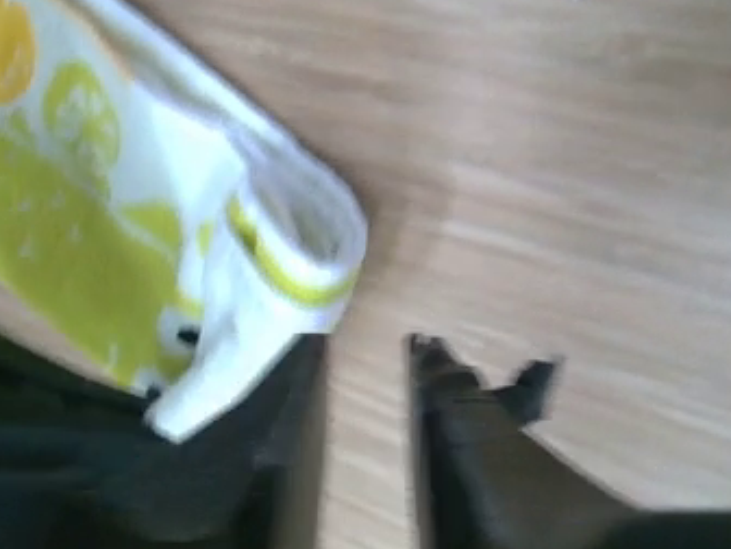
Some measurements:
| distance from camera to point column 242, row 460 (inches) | 3.5 |
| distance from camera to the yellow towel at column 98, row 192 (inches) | 11.5 |
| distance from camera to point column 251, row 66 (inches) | 9.7 |
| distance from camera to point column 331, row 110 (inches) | 9.3 |
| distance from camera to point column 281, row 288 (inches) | 8.8 |
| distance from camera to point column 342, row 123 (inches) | 9.3 |
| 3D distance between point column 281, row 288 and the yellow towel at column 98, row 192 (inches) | 4.1 |
